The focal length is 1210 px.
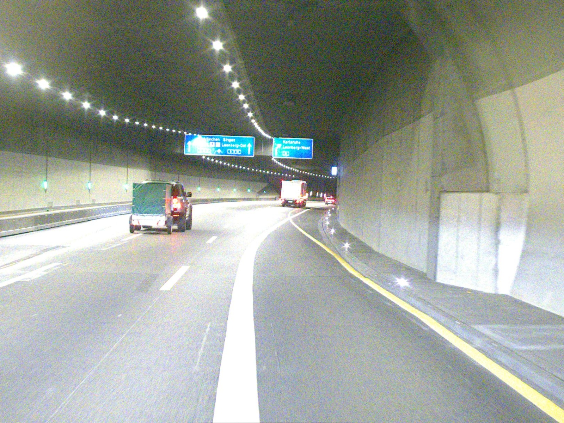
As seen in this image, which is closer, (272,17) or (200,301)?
(200,301)

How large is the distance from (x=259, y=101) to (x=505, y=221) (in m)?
30.4

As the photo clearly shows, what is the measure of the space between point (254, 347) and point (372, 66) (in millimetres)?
22260

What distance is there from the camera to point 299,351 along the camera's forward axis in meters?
11.6

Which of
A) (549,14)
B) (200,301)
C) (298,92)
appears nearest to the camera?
(549,14)

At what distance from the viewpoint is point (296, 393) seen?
30.1 feet

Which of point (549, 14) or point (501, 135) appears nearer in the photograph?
point (549, 14)

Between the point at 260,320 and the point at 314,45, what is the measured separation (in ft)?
52.0

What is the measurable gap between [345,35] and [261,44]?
302cm

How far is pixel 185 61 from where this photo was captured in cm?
3392

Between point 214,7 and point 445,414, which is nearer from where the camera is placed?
point 445,414

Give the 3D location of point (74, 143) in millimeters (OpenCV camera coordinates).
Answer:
(-13006, -4223, 75652)

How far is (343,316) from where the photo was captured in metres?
14.9

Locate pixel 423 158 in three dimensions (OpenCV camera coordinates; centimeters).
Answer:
(287, -106, 2448)

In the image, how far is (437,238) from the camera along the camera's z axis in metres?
22.1

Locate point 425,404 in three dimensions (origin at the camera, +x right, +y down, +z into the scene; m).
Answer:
(1.05, 1.40, 8.82)

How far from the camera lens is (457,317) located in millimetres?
14401

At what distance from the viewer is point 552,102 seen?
15970 mm

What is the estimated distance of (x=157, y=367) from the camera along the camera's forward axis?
410 inches

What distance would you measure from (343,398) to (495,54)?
10.3 m

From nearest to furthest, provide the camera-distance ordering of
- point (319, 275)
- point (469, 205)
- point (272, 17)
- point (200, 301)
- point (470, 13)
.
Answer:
point (200, 301)
point (470, 13)
point (469, 205)
point (319, 275)
point (272, 17)

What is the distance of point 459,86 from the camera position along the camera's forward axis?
2022 cm

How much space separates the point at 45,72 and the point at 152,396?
31.3 meters
